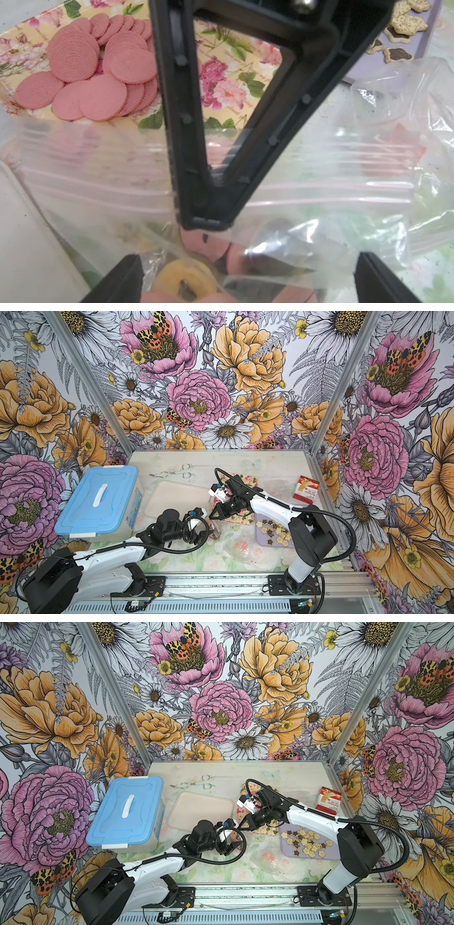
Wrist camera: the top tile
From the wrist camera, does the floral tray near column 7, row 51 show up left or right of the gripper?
Left
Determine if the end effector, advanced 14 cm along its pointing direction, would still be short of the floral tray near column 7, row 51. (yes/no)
Yes
